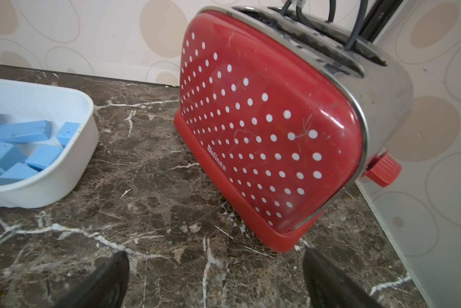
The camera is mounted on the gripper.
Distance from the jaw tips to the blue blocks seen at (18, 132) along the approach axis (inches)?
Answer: ~7.3 in
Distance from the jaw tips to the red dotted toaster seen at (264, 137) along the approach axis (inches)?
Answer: ~3.7 in
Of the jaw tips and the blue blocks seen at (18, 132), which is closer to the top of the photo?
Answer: The blue blocks seen at (18, 132)
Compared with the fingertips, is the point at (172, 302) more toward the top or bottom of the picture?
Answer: Bottom
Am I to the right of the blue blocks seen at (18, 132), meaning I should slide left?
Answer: Yes
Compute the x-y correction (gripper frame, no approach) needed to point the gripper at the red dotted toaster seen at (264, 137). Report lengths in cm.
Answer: 4.5 cm to the right / 2.9 cm up
